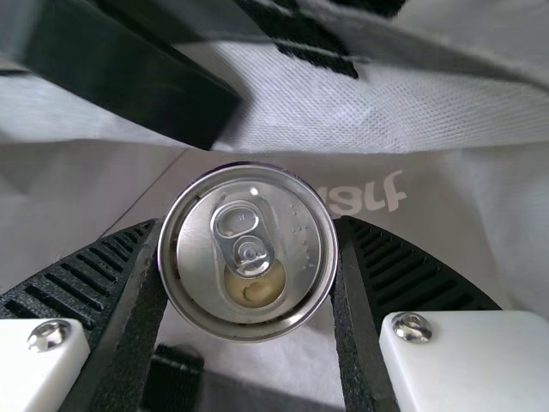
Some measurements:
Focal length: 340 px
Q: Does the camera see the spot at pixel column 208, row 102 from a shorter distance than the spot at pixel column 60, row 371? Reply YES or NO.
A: NO
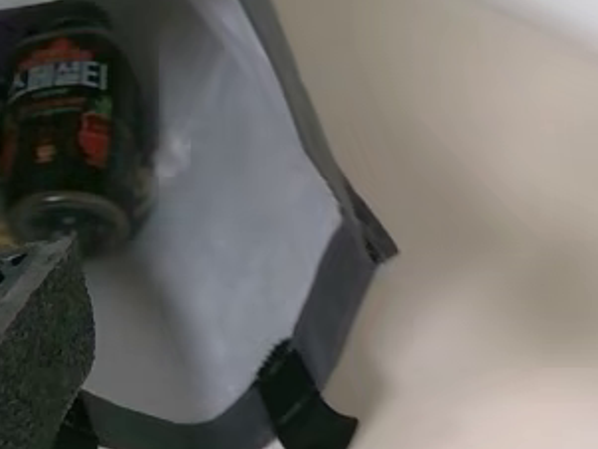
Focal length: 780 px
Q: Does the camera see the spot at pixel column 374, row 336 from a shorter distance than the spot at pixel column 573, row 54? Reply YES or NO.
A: YES
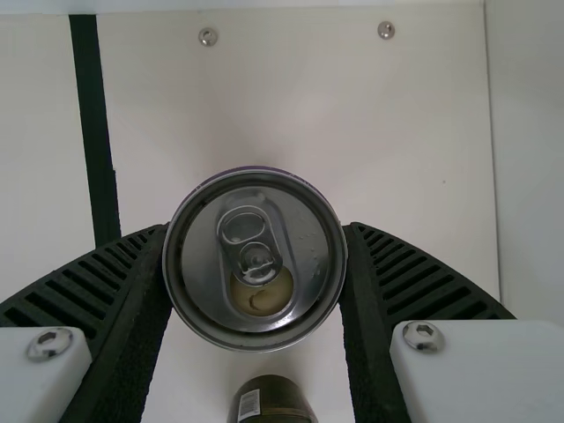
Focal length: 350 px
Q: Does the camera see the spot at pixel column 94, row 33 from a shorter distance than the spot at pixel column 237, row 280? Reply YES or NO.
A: NO
